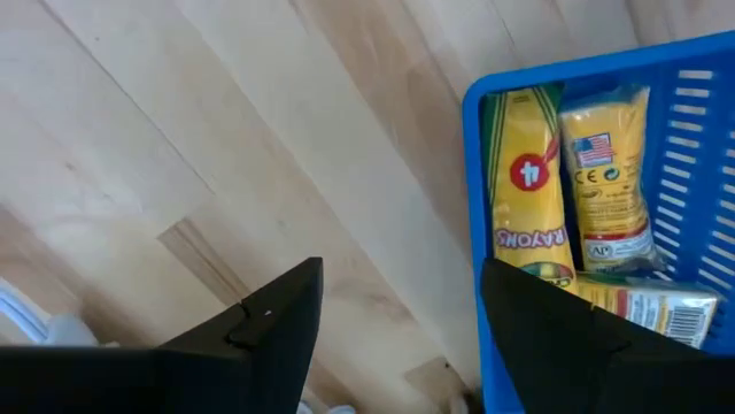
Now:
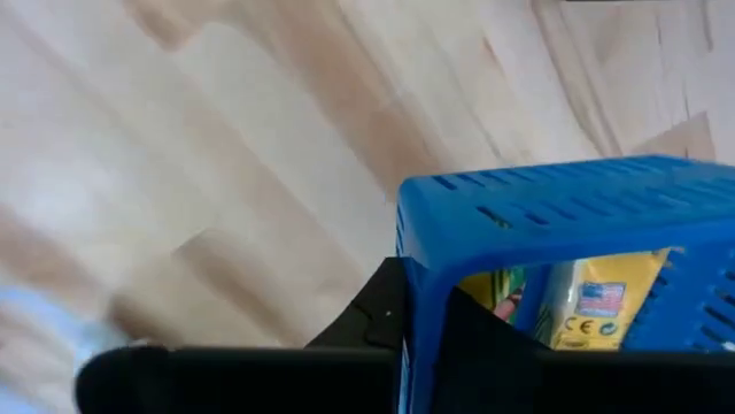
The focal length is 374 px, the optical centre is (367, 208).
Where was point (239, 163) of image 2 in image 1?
[237, 128]
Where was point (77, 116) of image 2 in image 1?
[51, 64]
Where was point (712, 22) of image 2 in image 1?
out of view
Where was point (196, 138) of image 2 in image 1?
[189, 95]
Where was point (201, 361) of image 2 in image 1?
on the gripper
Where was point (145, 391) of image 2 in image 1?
on the gripper
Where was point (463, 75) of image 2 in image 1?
[509, 23]
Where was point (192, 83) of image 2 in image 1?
[185, 26]
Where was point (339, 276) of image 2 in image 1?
[351, 275]
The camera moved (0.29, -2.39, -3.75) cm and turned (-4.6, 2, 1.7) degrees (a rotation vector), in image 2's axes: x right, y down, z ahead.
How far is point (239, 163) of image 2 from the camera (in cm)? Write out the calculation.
Match in image 1: (237, 128)
Lens distortion: small
With the camera's turn undone = (237, 128) rotated by (4.6, -2, -1.7) degrees = (216, 99)
Shift in y = 99 - 163 = -64 px
Pixels from centre = 99 - 208 = -109 px
Depth = (focal length * move down - pixels from centre * move ahead) / shift = (374 * (-2.39) - (-109) * (-3.75)) / (-64) = (-893.86 - 408.75) / (-64) = -1302.61 / (-64) = 20.4 cm
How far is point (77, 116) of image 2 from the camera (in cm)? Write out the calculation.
Match in image 1: (51, 64)
Lens distortion: small
With the camera's turn undone = (51, 64) rotated by (4.6, -2, -1.7) degrees = (11, 33)
Shift in y = 33 - 116 = -83 px
Pixels from centre = 33 - 208 = -175 px
Depth = (focal length * move down - pixels from centre * move ahead) / shift = (374 * (-2.39) - (-175) * (-3.75)) / (-83) = (-893.86 - 656.25) / (-83) = -1550.11 / (-83) = 18.7 cm
